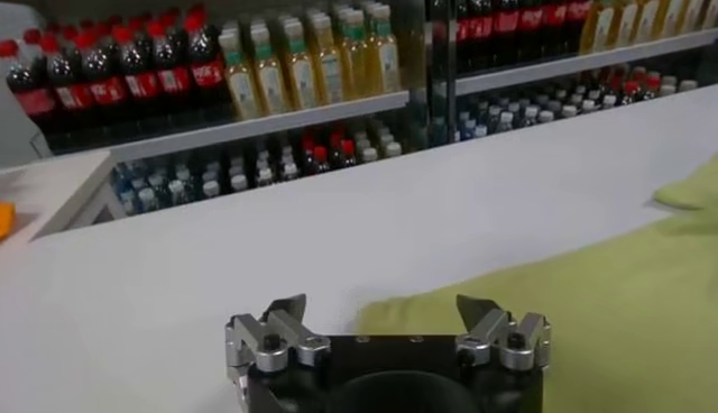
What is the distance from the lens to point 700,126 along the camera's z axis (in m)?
0.449

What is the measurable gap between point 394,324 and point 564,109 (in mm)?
1125

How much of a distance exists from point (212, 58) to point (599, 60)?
102.0cm

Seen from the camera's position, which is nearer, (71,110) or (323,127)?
(71,110)

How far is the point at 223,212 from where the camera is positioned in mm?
398

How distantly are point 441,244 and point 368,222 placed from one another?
0.074 meters

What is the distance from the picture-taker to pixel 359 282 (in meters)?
0.293

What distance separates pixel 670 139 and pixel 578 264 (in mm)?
276

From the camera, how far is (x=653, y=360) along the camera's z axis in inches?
8.25

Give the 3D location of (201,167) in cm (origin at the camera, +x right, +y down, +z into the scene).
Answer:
(-45.0, -12.7, 105.2)

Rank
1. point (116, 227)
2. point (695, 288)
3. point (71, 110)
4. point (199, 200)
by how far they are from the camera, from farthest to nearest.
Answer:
1. point (199, 200)
2. point (71, 110)
3. point (116, 227)
4. point (695, 288)

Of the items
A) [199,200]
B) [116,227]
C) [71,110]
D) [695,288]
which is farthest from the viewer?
[199,200]

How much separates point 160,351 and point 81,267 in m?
0.162

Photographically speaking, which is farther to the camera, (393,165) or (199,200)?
(199,200)

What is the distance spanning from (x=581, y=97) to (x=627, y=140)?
0.869m

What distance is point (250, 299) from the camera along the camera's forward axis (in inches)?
11.38

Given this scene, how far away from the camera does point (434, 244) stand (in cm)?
32.1

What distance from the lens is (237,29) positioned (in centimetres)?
84.2

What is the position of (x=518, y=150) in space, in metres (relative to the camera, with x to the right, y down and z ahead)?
(0.192, -0.074, 0.442)

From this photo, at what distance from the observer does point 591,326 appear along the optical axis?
233 mm

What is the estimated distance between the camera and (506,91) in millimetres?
1233

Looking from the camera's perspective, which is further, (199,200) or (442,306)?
(199,200)

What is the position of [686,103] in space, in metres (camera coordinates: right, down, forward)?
(0.450, -0.149, 0.504)
